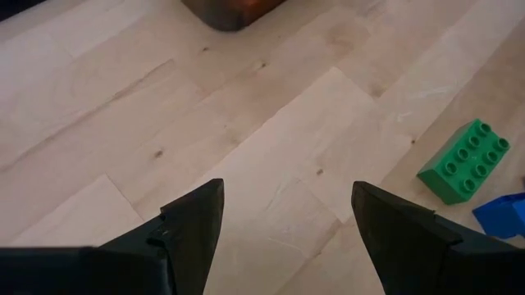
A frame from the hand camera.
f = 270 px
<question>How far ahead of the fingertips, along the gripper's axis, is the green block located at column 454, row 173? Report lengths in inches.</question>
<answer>3.0</answer>
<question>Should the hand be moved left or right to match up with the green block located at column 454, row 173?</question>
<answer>right</answer>
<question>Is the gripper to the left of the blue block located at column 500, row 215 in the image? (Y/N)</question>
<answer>Y</answer>
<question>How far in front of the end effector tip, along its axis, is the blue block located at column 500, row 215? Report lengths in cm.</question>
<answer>6.3</answer>
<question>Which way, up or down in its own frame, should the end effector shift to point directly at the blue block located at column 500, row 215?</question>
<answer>down</answer>
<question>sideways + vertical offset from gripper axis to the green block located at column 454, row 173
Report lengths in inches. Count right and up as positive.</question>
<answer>5.0, -1.0</answer>
